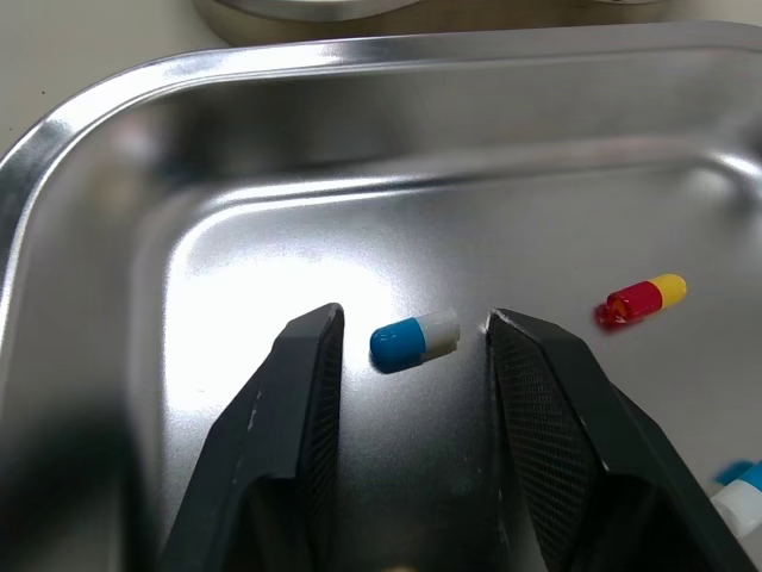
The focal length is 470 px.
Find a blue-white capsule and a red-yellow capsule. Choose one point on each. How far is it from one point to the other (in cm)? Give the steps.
Blue-white capsule: at (413, 337), depth ≈ 10.2 cm
Red-yellow capsule: at (644, 297), depth ≈ 10.7 cm
Offset in the image plane ≈ 5.5 cm
Depth offset = 10.7 − 10.2 = 0.5 cm
Straight-line distance = √(offset in the image plane² + depth offset²) = √(5.5² + 0.5²) = 5.5 cm
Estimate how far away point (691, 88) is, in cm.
12.1
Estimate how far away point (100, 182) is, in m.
0.095
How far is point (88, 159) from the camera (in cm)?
9.4
